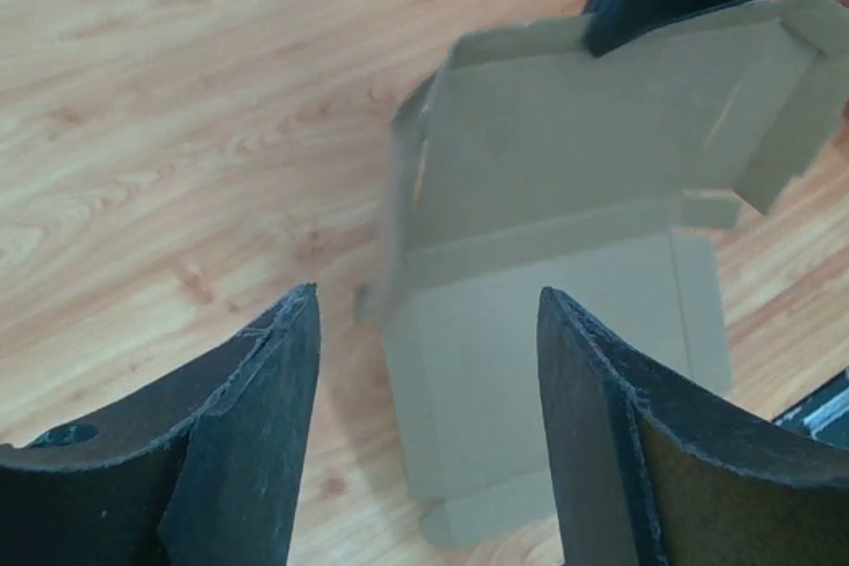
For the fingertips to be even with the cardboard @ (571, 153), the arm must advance 0.18 meters.
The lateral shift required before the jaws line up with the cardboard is 0.07 meters to the right.
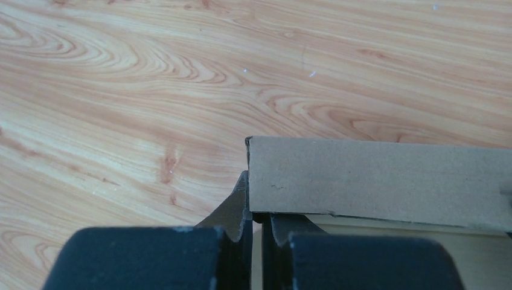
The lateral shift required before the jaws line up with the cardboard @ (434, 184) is 0.06 meters to the right.
